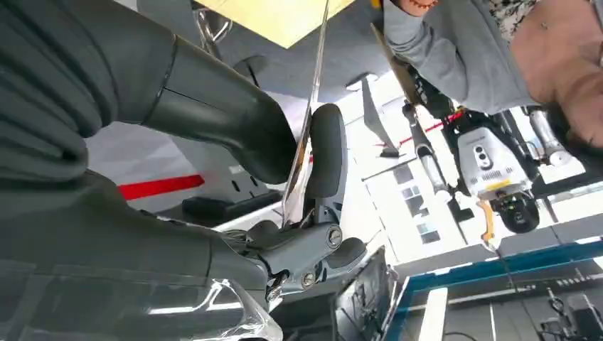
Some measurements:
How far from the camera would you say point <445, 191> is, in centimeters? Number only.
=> 181.9
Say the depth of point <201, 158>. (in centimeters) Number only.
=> 112.1
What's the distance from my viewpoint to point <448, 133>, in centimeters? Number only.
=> 180.4
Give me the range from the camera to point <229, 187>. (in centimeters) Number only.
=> 110.5
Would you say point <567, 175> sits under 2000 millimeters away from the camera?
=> Nope.
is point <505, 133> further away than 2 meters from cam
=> Nope.
